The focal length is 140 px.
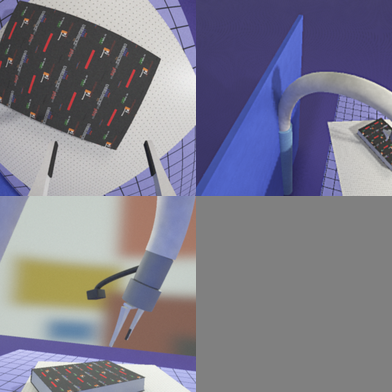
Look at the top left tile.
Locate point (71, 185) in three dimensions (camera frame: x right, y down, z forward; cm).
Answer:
(-5.7, 19.3, 25.3)

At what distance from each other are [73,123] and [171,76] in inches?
7.34

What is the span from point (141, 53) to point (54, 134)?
0.190 m

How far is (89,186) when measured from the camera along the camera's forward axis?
259 mm

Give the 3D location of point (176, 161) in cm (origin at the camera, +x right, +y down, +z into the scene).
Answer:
(19.3, 15.4, 27.0)

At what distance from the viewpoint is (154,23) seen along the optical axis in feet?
0.649

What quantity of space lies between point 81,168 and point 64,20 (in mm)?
260

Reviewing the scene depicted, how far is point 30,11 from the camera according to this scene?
0.148m

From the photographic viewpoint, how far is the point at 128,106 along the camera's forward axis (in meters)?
0.191

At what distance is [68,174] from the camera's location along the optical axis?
9.66 inches

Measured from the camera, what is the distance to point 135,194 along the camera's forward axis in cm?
28.2

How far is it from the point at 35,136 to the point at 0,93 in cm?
9.9

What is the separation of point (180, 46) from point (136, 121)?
0.535 feet

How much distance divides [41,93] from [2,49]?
9.0 centimetres

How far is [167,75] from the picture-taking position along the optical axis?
220mm

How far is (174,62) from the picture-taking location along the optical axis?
0.216 metres

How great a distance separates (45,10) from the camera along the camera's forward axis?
0.151 m

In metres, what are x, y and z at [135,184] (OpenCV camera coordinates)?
(0.092, 0.206, 0.272)
